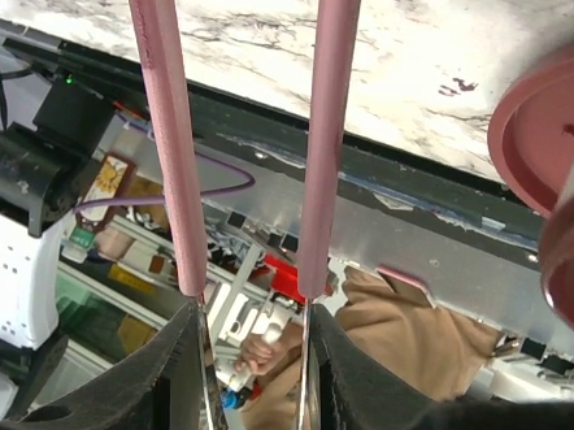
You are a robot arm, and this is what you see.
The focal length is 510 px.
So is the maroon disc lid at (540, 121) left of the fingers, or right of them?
Right.
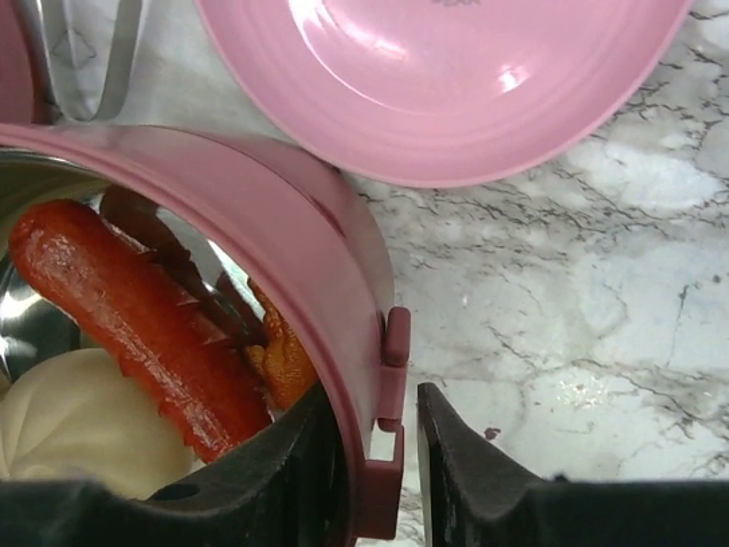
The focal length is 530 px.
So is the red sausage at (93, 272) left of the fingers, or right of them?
Left.
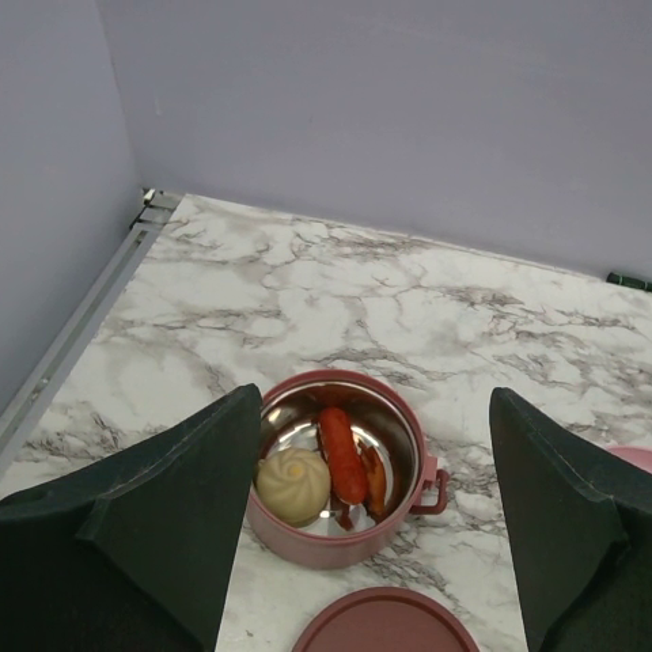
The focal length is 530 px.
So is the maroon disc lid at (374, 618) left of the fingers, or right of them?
Left.
